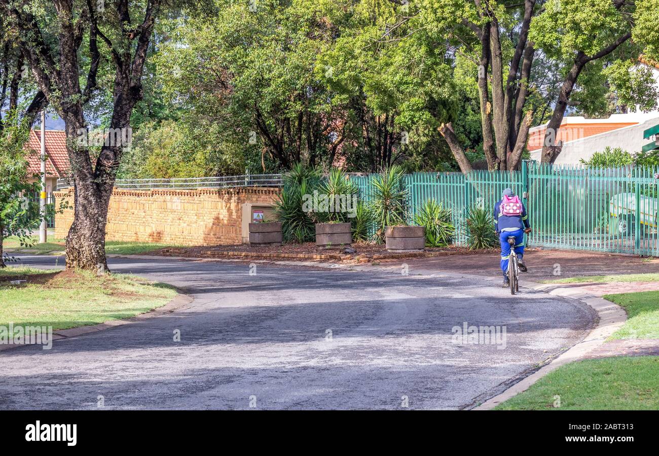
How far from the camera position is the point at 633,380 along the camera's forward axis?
7297 millimetres

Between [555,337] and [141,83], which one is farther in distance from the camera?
[141,83]

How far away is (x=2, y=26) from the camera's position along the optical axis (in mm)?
17062

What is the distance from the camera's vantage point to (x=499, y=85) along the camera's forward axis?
2727 centimetres

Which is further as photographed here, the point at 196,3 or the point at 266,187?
the point at 266,187

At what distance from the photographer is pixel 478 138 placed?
135 feet

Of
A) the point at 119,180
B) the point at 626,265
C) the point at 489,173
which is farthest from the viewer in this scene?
the point at 119,180

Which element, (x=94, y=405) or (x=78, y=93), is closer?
(x=94, y=405)

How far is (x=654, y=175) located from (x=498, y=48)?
25.1 feet

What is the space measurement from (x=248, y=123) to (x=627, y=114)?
2626 cm

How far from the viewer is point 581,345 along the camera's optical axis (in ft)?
32.3

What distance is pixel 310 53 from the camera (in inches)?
1208

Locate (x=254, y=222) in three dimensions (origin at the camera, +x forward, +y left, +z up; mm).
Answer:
(29109, 2681, 200)

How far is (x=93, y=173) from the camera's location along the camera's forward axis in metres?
17.3

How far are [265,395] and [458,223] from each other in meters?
20.1

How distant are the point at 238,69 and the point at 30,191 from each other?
15.0 meters

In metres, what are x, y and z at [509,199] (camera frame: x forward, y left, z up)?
(15.66, -3.47, 0.55)

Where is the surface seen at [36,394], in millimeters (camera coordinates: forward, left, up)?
(7457, 2689, -1532)

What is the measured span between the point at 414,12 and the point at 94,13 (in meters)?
13.5

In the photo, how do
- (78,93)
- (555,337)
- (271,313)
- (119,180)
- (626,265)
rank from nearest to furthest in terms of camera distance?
(555,337), (271,313), (78,93), (626,265), (119,180)

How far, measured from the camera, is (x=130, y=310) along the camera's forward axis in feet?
45.1
